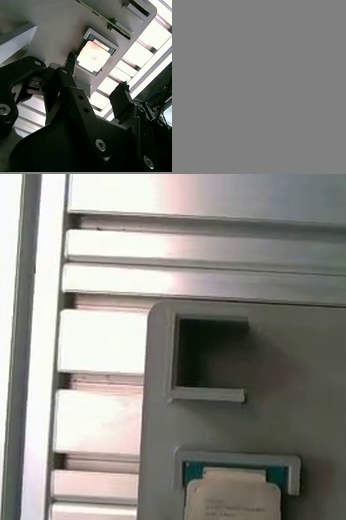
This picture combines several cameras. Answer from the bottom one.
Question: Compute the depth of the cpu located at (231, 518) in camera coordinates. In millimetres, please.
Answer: 228 mm.

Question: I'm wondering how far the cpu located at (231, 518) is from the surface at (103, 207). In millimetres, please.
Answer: 162 mm.

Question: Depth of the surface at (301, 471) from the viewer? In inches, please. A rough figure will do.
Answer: 10 in.

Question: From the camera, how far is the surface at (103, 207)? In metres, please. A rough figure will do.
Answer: 0.27 m.

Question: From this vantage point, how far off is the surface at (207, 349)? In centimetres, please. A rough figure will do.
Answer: 25 cm.

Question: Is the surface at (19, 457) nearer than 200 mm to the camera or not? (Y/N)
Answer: N.

